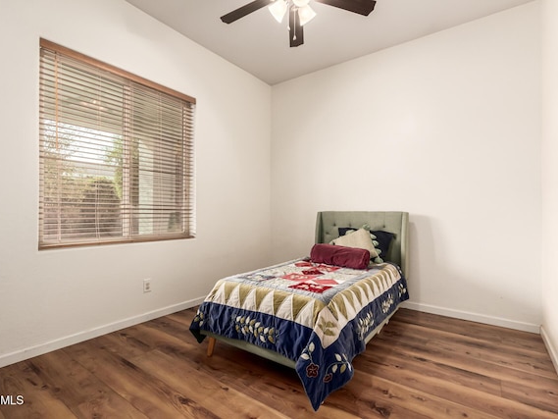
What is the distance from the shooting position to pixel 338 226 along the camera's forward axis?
3.72m

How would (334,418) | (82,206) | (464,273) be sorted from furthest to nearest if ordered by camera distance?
1. (464,273)
2. (82,206)
3. (334,418)

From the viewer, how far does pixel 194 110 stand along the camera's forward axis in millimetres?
3416

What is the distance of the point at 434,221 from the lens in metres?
3.28

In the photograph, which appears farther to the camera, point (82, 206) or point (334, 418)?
point (82, 206)

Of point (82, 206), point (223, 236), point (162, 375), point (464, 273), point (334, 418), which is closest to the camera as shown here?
point (334, 418)

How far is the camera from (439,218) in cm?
325

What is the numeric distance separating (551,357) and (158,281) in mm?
3243

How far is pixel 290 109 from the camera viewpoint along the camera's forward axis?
435cm

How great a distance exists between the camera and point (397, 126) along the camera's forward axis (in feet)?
11.5

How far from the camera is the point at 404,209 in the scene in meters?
3.44

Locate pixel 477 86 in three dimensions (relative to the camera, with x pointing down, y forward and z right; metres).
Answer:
(-1.18, 3.07, 1.90)

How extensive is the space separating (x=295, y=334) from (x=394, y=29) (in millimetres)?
3099

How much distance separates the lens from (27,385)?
1.82 meters

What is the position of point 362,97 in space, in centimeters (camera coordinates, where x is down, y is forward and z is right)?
(-133, 374, 98)

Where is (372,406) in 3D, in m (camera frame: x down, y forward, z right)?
(1.06, 1.69, 0.50)

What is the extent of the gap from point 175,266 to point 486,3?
12.6 feet

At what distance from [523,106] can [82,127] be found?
12.5ft

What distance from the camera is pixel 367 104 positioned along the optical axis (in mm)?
3696

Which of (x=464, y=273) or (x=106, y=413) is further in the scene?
(x=464, y=273)

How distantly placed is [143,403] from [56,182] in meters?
1.73

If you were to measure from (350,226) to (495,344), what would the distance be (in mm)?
1661

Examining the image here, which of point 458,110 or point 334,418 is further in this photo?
point 458,110
